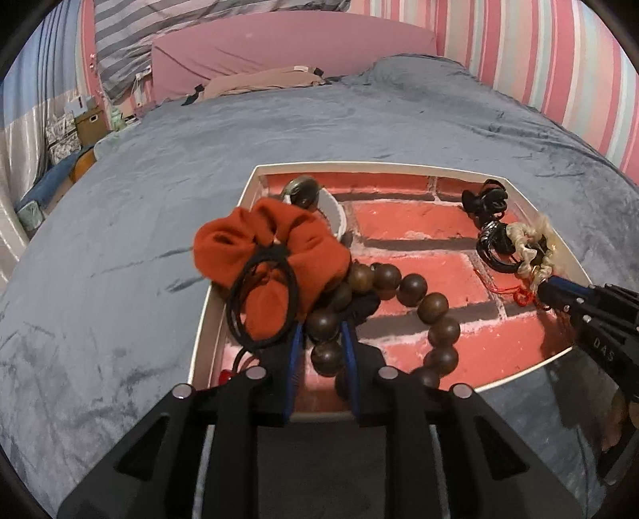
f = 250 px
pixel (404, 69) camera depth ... 99.1 centimeters
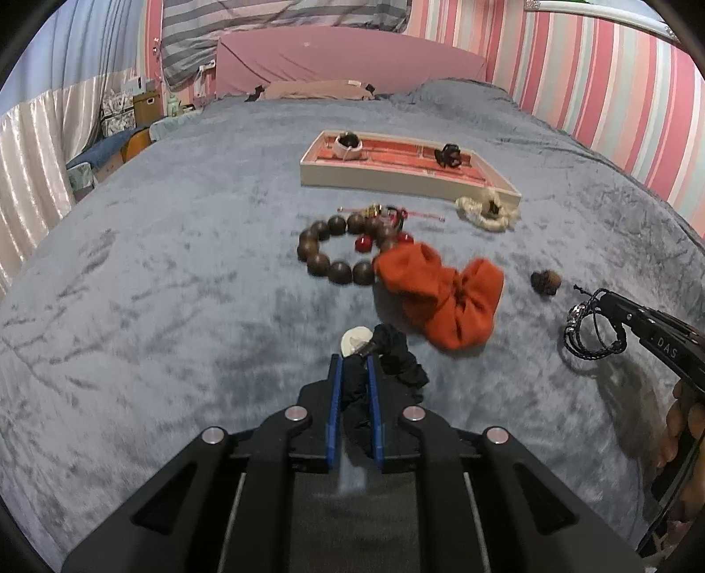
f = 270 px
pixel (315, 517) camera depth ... 9.9 centimeters
